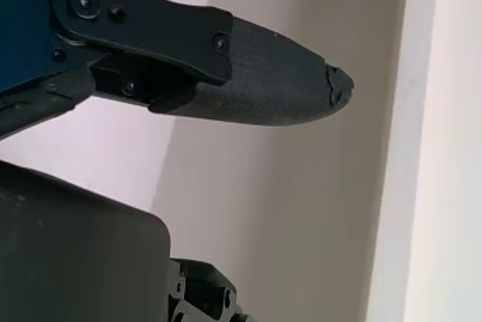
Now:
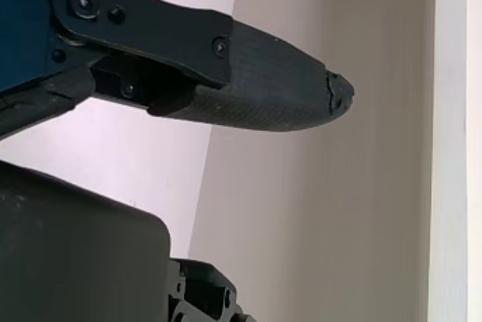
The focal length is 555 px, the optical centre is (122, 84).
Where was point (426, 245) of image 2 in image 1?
[371, 247]
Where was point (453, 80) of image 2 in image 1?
[412, 90]
